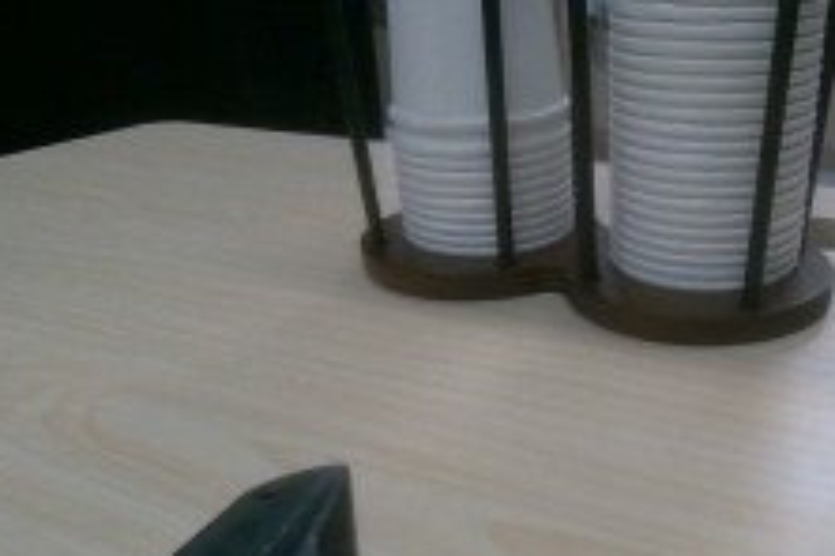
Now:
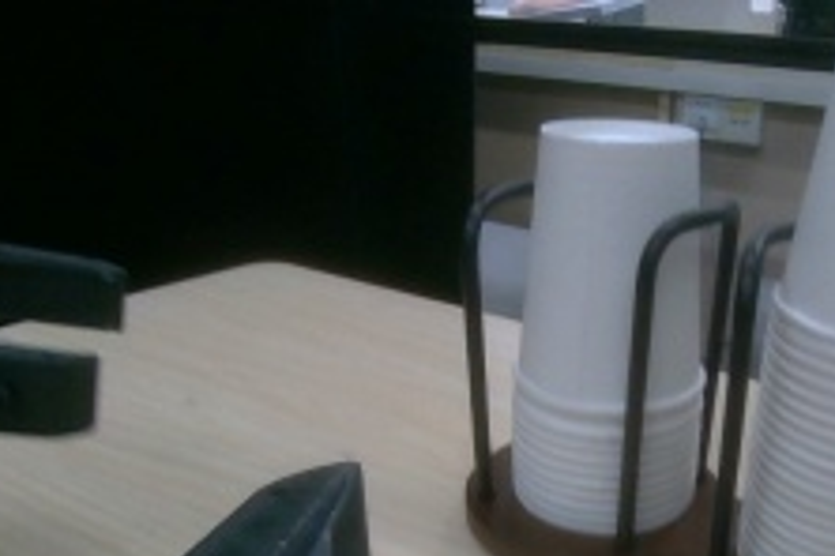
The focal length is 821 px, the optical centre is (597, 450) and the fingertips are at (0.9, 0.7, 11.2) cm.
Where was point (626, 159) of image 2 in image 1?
out of view
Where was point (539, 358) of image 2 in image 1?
[406, 85]
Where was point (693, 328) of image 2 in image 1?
[550, 54]
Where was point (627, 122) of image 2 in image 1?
out of view
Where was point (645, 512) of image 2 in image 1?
[521, 231]
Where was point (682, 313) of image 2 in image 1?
[533, 24]
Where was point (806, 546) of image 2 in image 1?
[659, 217]
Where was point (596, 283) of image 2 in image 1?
[448, 6]
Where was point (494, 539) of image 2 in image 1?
[389, 272]
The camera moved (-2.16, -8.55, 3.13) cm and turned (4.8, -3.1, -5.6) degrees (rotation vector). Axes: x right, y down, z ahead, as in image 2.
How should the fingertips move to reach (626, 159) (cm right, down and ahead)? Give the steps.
Same point in image 1: out of view, so can't triangulate
Depth by eye: about 25.6 cm
Right of the camera = (x - centre x) * depth / focal length = (626 - 597) * 25.6 / 821 = 0.9 cm
Down from the camera = (y - centre y) * depth / focal length = (159 - 450) * 25.6 / 821 = -9.1 cm
Offset = (right, down, depth) - fingertips = (0.9, -9.1, 25.6) - (0.9, 0.7, 11.2) = (0.0, -9.8, 14.4) cm
Between the fingers? no
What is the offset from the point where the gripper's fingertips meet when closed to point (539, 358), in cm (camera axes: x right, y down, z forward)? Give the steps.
Same point in image 1: (406, 85)
Lens distortion: small
With the camera's turn undone = (406, 85) rotated by (-4.8, 3.1, 5.6) degrees = (489, 154)
Disparity in y = 154 - 358 = -204 px
Pixels from centre = 154 - 450 = -296 px
Depth = (focal length * move down - pixels from centre * move ahead) / disparity = (821 * (-8.55) - (-296) * 3.13) / (-204) = (-7019.55 - (-926.48)) / (-204) = -6093.07 / (-204) = 29.9 cm
Right of the camera = (x - centre x) * depth / focal length = (539 - 597) * 29.9 / 821 = -2.1 cm
Down from the camera = (y - centre y) * depth / focal length = (358 - 450) * 29.9 / 821 = -3.4 cm
Offset = (right, down, depth) - fingertips = (-2.1, -3.4, 29.9) - (0.9, 0.7, 11.2) = (-3.0, -4.1, 18.7) cm
Between the fingers? no
